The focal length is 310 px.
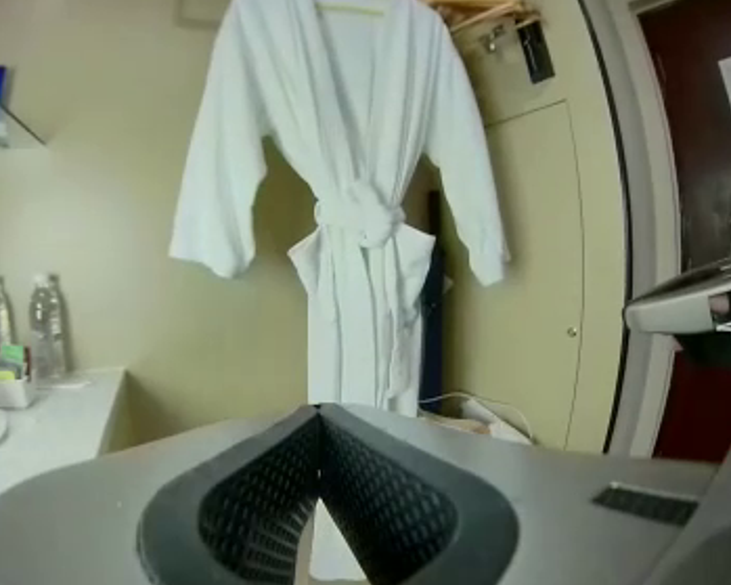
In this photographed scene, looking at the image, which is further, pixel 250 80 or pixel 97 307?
pixel 97 307

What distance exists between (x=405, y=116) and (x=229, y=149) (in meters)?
0.325

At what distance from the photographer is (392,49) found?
516 mm

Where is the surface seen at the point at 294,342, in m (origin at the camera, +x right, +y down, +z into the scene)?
(-0.180, 0.132, 0.798)

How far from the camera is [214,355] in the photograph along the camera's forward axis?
688 millimetres

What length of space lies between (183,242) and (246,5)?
47.4 centimetres

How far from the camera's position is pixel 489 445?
0.080 metres

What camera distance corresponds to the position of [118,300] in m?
0.555

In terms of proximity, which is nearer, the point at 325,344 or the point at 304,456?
the point at 304,456

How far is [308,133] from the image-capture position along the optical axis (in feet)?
1.566

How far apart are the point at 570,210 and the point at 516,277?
226 mm

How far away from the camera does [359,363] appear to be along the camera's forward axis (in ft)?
1.705

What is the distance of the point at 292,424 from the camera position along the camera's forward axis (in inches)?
3.60

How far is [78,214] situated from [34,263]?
142mm

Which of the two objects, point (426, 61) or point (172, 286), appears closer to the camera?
point (426, 61)

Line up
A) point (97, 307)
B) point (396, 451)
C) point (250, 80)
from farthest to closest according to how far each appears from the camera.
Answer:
point (97, 307) → point (250, 80) → point (396, 451)

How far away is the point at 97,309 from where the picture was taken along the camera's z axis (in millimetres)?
532

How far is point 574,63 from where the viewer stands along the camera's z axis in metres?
0.591

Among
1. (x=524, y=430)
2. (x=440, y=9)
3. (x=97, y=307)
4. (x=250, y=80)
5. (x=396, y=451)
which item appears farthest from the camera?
(x=524, y=430)

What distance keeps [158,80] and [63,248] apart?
1.434 ft

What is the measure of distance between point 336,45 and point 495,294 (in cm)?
76.1

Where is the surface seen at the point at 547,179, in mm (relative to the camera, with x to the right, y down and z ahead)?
(466, -270, 724)

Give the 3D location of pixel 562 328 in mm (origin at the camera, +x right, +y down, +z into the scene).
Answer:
(494, 98, 754)
